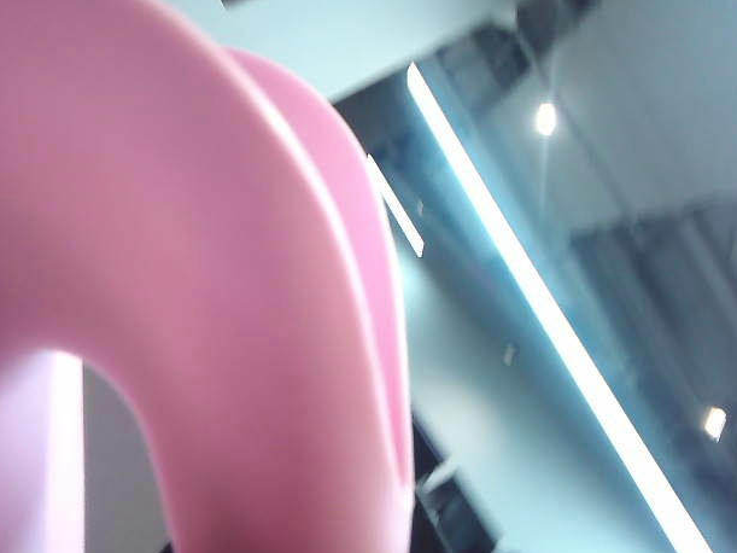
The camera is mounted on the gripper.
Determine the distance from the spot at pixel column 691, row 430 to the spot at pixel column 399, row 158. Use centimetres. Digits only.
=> 332.9
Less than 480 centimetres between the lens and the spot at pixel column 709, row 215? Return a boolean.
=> True
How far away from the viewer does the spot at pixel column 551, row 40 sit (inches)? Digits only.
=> 111.4
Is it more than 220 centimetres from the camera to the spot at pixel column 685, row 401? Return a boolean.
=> True
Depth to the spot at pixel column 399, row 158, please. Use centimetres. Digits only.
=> 536.1
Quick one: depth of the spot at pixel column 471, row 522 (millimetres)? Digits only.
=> 3908
